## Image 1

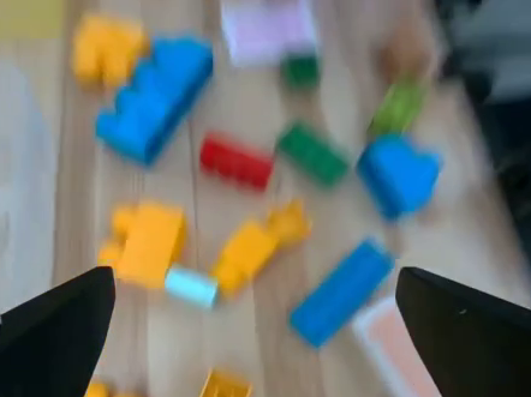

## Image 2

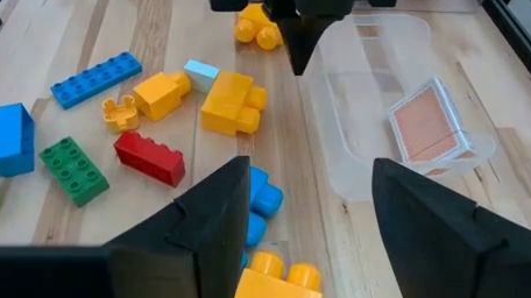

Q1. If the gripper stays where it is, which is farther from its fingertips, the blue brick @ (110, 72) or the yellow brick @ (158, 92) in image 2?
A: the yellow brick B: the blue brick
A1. B

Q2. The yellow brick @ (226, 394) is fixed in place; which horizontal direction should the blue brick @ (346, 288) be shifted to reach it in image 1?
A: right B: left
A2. B

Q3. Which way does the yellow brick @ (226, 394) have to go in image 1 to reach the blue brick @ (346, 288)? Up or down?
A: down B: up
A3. B

